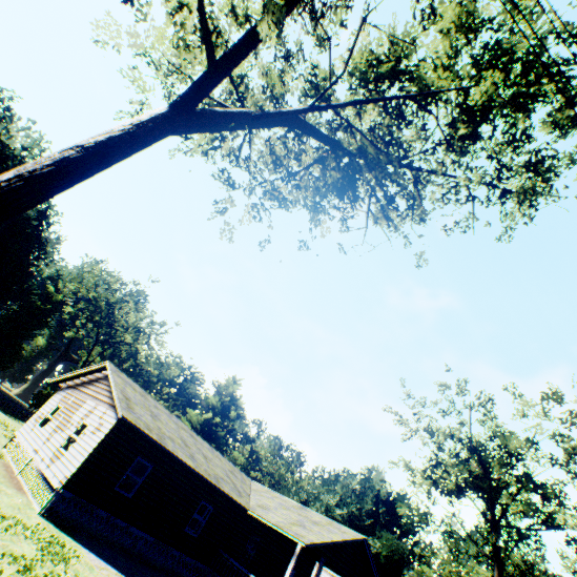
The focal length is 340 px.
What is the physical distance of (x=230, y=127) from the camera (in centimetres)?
789

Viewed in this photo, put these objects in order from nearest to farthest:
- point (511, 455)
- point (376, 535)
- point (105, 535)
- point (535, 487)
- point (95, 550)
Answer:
point (95, 550), point (105, 535), point (535, 487), point (511, 455), point (376, 535)

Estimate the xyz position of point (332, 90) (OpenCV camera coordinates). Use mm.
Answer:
(1446, -6465, 11285)

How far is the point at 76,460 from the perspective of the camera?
48.2 ft

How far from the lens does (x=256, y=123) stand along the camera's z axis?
28.2ft

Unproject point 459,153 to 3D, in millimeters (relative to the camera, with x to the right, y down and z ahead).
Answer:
(5834, -4560, 11655)

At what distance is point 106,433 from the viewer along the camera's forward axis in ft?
49.7

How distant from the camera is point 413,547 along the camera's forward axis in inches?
2206

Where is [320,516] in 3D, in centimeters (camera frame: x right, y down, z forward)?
(209, 1520, 2186)

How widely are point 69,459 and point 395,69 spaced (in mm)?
20280

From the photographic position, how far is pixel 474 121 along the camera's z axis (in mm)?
10030

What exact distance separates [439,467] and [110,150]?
32.8 meters

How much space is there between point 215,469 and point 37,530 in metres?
10.2

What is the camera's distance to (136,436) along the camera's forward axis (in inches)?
633

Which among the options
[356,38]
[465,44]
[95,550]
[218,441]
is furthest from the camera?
[218,441]

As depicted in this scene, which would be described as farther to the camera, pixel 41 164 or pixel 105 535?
pixel 105 535

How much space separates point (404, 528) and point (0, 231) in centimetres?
8148

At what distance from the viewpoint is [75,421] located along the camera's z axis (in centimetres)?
1761

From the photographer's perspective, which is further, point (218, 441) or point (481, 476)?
point (218, 441)

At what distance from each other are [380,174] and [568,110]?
16.9 feet

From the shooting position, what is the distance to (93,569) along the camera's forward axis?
1142cm

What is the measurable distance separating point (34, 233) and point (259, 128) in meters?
68.9

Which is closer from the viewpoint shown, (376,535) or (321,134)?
(321,134)
